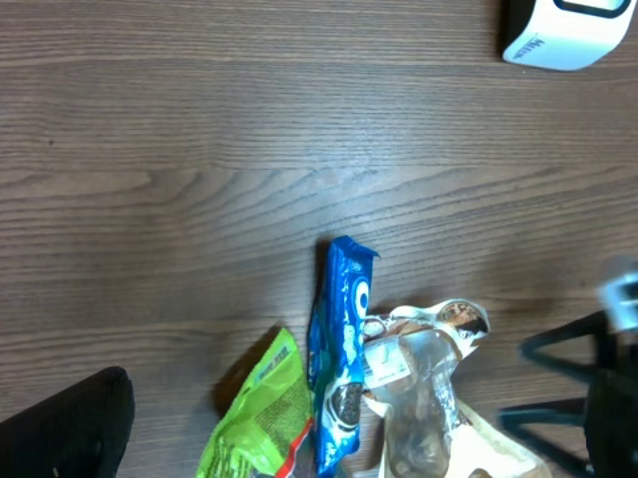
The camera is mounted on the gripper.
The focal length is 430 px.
What is the separation between the fingertips and the blue packet?
A. 37.8 cm
B. 15.4 cm
C. 24.1 cm
Answer:
C
Would the jaws have to travel up or down in the wrist-cam image to be aimed directly at the scanner?
A. up
B. down
Answer:
A
How far must I push the gripper forward so the fingertips line up with the scanner?
A. 21.4 cm
B. 31.8 cm
C. 70.1 cm
D. 47.2 cm
Answer:
B
The scanner left of the gripper?
A. No
B. Yes
Answer:
A
